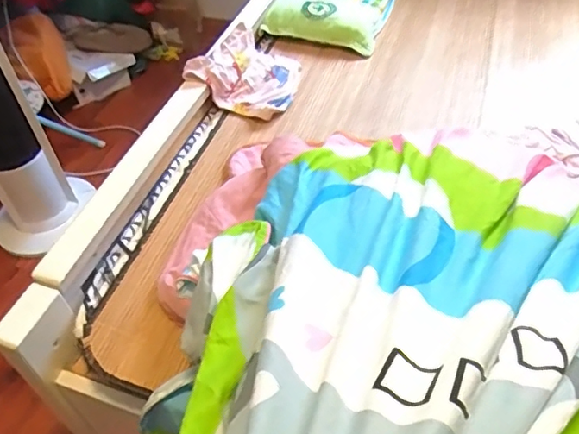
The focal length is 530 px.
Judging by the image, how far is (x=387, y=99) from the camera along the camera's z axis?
1121mm

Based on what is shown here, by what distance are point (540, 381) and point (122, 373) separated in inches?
21.05

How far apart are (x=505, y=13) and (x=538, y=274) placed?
3.290 ft

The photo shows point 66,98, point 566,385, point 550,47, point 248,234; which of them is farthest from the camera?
point 66,98

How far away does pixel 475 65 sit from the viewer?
3.901ft

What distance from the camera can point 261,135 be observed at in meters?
1.035

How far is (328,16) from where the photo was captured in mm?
1240

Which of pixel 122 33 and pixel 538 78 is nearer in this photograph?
pixel 538 78

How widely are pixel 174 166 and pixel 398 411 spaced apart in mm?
730

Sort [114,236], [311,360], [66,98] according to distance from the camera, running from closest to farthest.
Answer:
[311,360] → [114,236] → [66,98]

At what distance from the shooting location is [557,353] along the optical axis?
433 millimetres

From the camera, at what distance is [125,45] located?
5.808 feet

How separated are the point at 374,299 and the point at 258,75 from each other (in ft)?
2.394

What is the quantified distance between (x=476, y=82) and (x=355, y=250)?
0.695 meters

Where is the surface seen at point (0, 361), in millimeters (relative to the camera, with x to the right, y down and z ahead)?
(-603, 300, 1096)

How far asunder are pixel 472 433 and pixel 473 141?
544mm

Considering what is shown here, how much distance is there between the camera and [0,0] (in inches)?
68.00

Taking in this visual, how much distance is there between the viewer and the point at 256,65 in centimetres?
116.4

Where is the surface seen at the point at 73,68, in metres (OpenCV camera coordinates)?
(-0.691, -0.476, 1.675)

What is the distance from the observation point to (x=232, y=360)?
565mm

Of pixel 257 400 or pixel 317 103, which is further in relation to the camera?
pixel 317 103

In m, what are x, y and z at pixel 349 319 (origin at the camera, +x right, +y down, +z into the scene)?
(0.055, 0.094, 0.495)

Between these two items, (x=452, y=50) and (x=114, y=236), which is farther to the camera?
(x=452, y=50)
